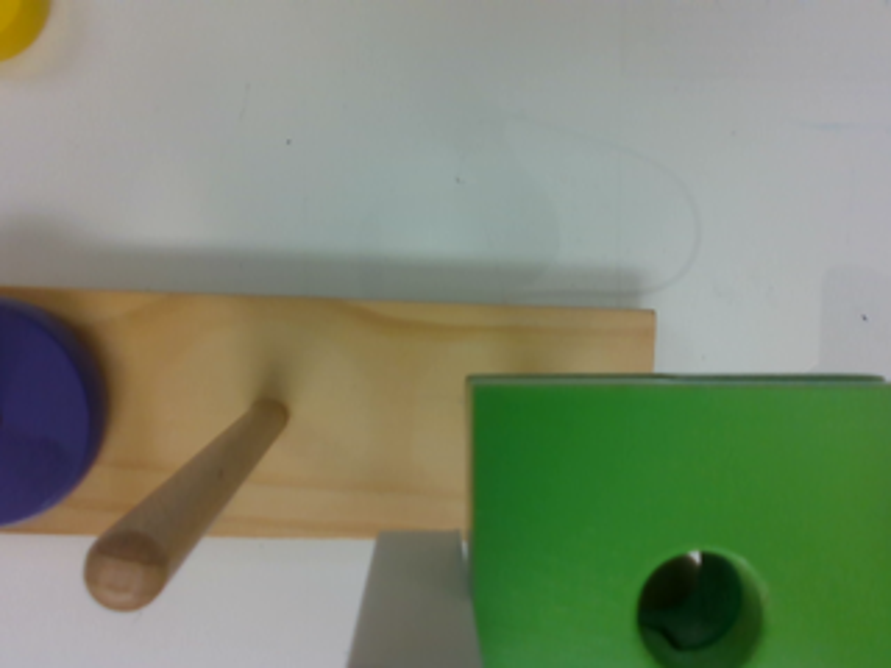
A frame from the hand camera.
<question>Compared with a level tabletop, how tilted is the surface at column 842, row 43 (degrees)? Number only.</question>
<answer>0</answer>
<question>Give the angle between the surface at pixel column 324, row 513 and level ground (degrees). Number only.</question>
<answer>2</answer>
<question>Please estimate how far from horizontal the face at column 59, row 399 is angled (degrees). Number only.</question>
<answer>10</answer>
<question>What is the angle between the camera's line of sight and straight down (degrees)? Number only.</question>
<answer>4</answer>
